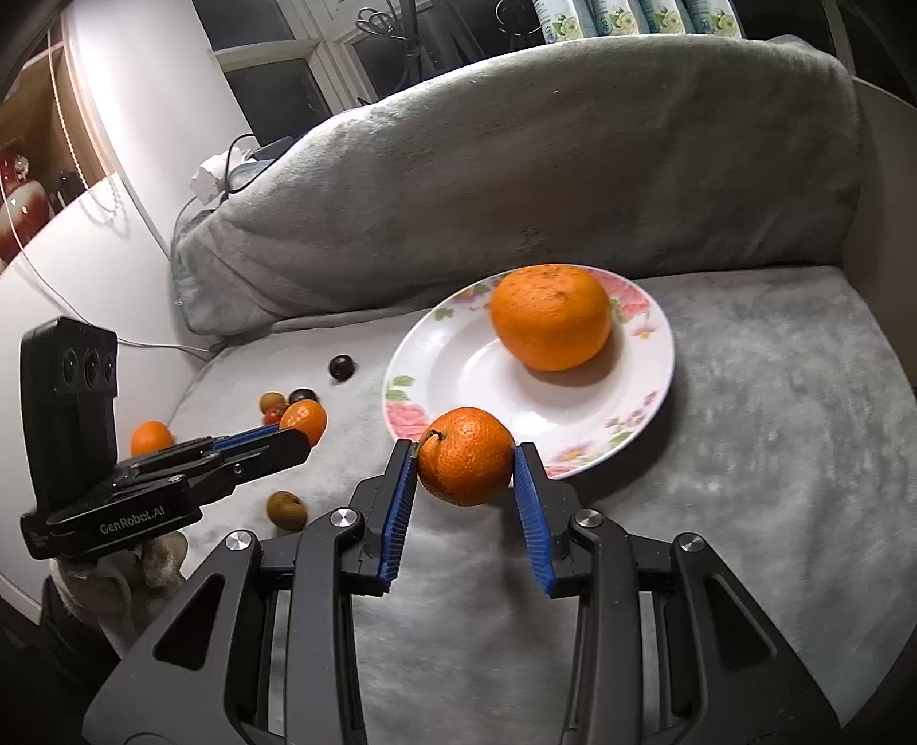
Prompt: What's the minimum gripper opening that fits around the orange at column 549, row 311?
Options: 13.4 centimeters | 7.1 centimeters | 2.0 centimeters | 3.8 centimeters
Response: 7.1 centimeters

